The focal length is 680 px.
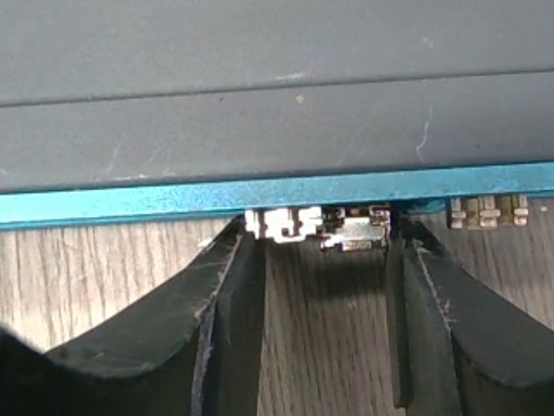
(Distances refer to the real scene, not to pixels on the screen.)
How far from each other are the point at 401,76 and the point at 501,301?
0.042 meters

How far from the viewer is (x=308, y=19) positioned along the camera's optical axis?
0.117 metres

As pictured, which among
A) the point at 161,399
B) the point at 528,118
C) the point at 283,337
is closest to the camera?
the point at 161,399

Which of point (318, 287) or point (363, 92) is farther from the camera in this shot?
point (318, 287)

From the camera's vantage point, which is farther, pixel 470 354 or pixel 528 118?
pixel 528 118

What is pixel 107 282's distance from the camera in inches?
6.31

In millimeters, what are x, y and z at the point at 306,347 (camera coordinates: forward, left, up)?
(154, -7, -31)

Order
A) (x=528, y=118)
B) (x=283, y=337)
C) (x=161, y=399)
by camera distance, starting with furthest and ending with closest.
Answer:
(x=283, y=337) → (x=528, y=118) → (x=161, y=399)

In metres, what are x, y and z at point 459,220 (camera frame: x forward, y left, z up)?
(0.119, -0.033, -0.002)

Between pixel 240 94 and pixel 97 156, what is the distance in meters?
0.026

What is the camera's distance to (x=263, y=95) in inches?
4.57

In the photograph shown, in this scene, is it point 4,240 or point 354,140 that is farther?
point 4,240

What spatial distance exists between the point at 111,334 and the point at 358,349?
0.252 feet

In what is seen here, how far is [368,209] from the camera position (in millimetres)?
126

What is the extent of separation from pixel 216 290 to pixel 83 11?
0.185 feet

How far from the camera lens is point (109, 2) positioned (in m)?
0.121

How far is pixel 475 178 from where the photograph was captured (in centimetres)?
11.0

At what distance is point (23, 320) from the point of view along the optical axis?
162 mm

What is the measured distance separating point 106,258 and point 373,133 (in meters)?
0.077

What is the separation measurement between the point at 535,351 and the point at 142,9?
0.283 ft

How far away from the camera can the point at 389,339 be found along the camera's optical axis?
0.150 metres

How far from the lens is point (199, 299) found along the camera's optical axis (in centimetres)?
10.1

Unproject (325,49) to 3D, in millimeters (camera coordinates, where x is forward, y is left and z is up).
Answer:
(116, -8, 28)
